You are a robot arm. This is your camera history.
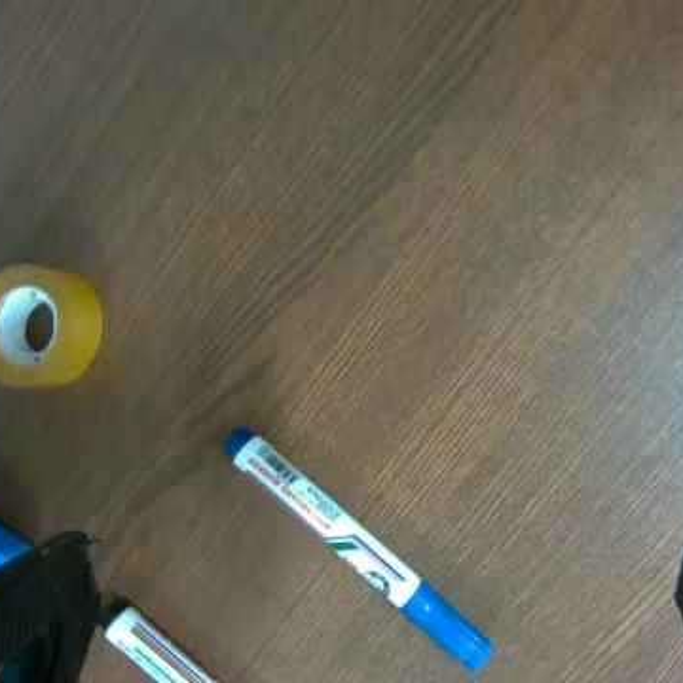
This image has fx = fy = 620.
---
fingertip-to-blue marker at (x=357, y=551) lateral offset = left by 0.6 in
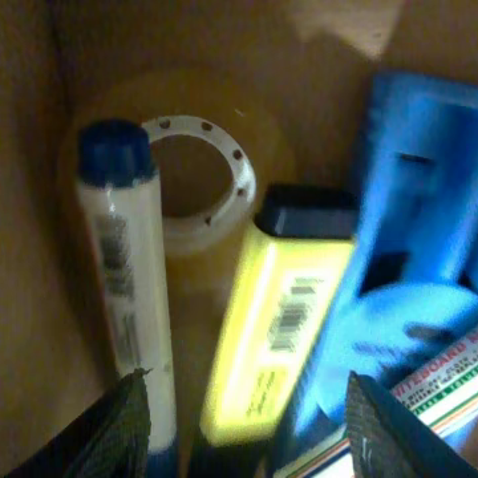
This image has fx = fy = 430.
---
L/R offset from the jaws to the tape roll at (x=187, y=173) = left by 0.7 in
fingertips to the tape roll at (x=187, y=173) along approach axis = 1.7 in
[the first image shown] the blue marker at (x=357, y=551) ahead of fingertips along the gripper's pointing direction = 4.9 in
